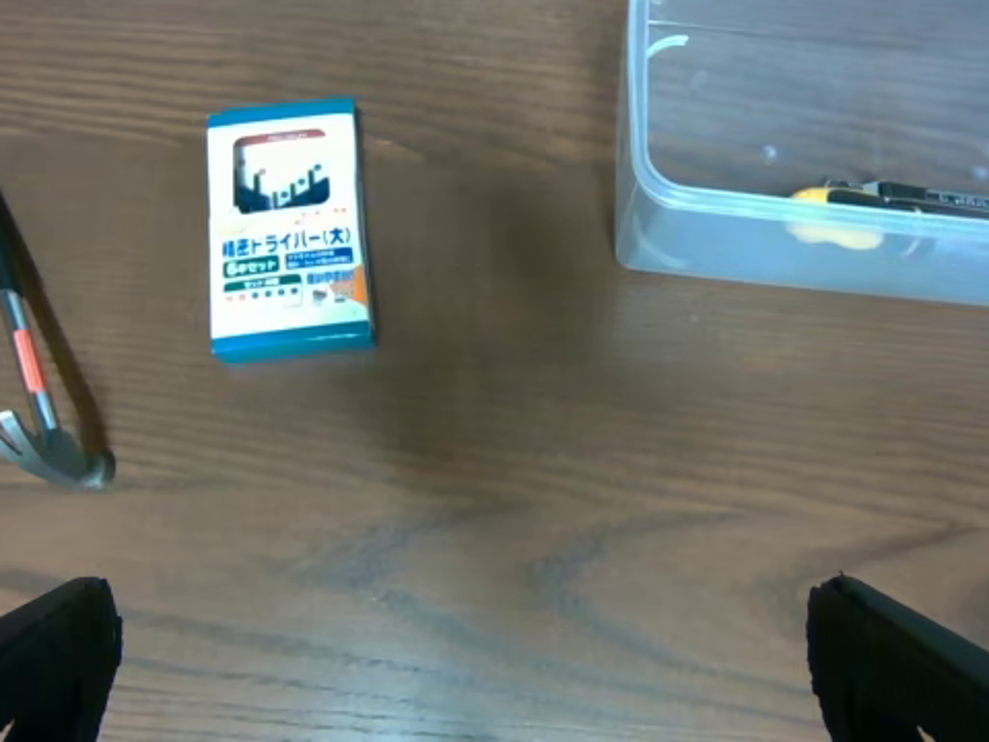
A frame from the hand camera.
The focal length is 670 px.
The gripper's remaining advance to be level with the container @ (940,93) is 0.347 m.
The gap from the gripper tips to the blue-and-white box @ (289,271) is around 0.263 m.
The side of the gripper that the container @ (940,93) is on is the right.
